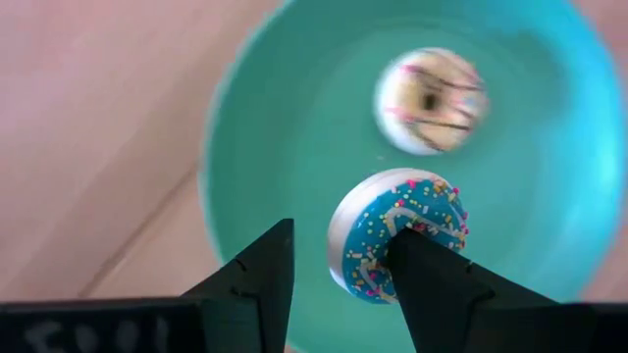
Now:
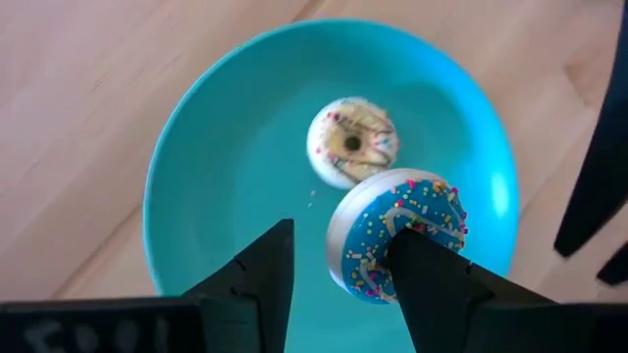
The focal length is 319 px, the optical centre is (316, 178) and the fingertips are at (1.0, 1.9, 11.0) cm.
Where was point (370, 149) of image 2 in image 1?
[451, 109]
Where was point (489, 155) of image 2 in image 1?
[595, 120]
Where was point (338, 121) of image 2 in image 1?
[415, 75]
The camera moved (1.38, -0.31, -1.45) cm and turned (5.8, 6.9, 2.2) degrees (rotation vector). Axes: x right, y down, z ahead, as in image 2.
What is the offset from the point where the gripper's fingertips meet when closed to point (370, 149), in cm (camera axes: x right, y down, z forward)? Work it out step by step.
Match in image 1: (451, 109)
Lens distortion: small
Without the rotation = (451, 109) rotated by (-5.8, -6.9, -2.2) degrees = (404, 140)
Shift in x = 404 - 370 = 34 px
Pixels from centre = 404 - 316 = 88 px
Depth = (focal length · move right - pixels from centre · move ahead) / shift = (319 · 1.38 - 88 · (-1.45)) / 34 = (440.22 - (-127.6)) / 34 = 567.82 / 34 = 16.7 cm
Right of the camera = (x - centre x) · depth / focal length = (370 - 316) · 16.7 / 319 = 2.8 cm
Down from the camera = (y - centre y) · depth / focal length = (149 - 178) · 16.7 / 319 = -1.5 cm
From the fingertips = (right, down, depth) - fingertips = (2.8, -1.5, 16.7) - (1.0, 1.9, 11.0) = (1.8, -3.4, 5.7) cm
Is that point where the fingertips would close? no
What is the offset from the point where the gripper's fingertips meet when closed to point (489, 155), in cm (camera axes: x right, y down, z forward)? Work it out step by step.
Match in image 1: (595, 120)
Lens distortion: small
Without the rotation = (595, 120) rotated by (-5.8, -6.9, -2.2) degrees = (529, 148)
Shift in x = 529 - 489 = 40 px
Pixels from centre = 529 - 316 = 213 px
Depth = (focal length · move right - pixels from centre · move ahead) / shift = (319 · 1.38 - 213 · (-1.45)) / 40 = (440.22 - (-308.85)) / 40 = 749.07 / 40 = 18.7 cm
Right of the camera = (x - centre x) · depth / focal length = (489 - 316) · 18.7 / 319 = 10.1 cm
Down from the camera = (y - centre y) · depth / focal length = (155 - 178) · 18.7 / 319 = -1.3 cm
From the fingertips = (right, down, depth) - fingertips = (10.1, -1.3, 18.7) - (1.0, 1.9, 11.0) = (9.1, -3.2, 7.7) cm
Is that point where the fingertips would close? no
